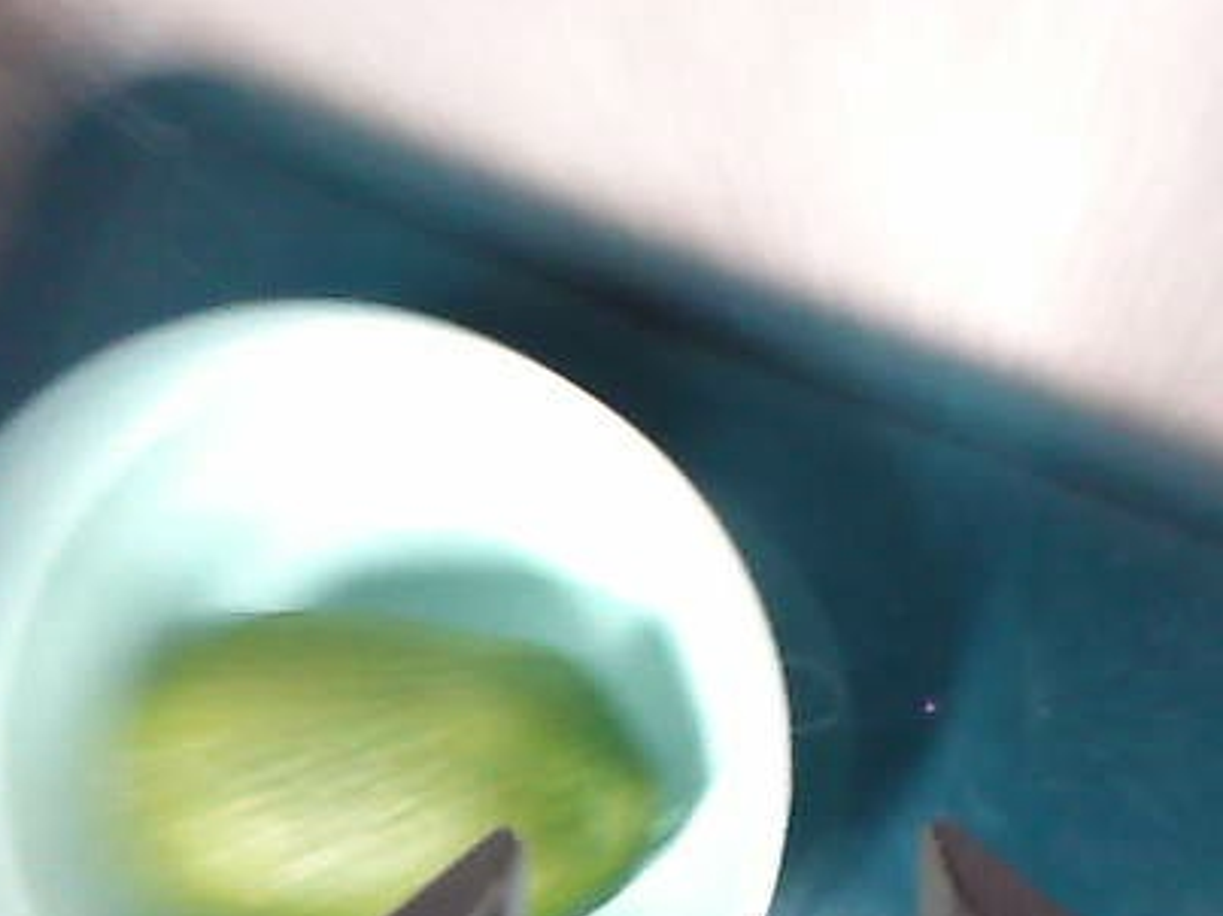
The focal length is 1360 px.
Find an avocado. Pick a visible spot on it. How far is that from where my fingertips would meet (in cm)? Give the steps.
Where the fingertips would meet: at (726, 873), depth ≈ 12.3 cm
Avocado: at (374, 784), depth ≈ 18.3 cm
Ahead = object depth − fingertip depth = 18.3 − 12.3 = 6.0 cm
Right of the fingertips ≈ -4.6 cm
Down from the fingertips ≈ 0.2 cm
Distance = √(ahead² + right² + down²) = √(6.0² + (-4.6)² + 0.2²) = 7.6 cm
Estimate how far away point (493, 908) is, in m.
0.11
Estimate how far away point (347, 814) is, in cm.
18.2
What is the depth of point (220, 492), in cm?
21.2
